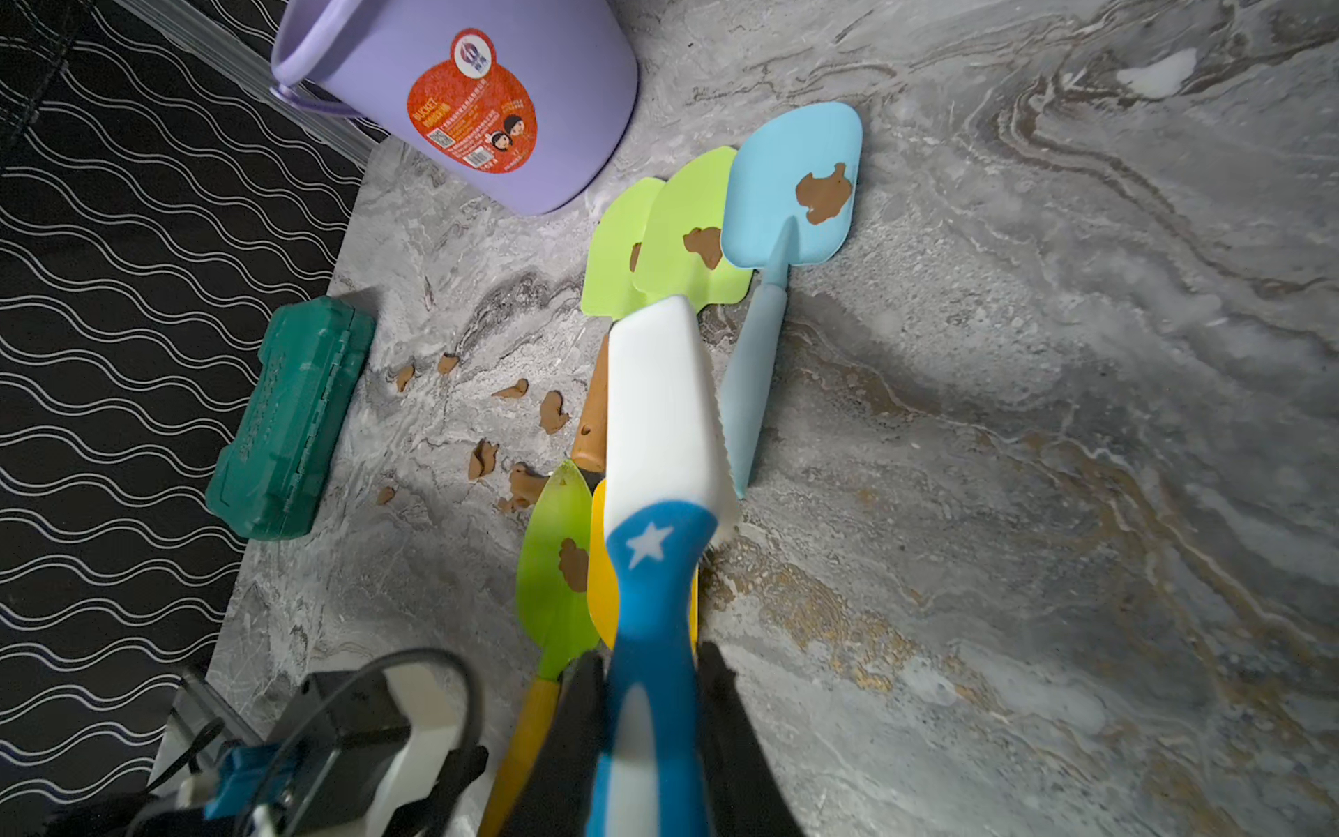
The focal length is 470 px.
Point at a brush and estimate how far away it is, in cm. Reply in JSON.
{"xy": [671, 507], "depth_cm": 11.5}
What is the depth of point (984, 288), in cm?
19.7
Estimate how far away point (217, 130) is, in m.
0.631
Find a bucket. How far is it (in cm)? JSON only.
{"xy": [499, 82], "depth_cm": 29.0}
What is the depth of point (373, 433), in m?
0.471
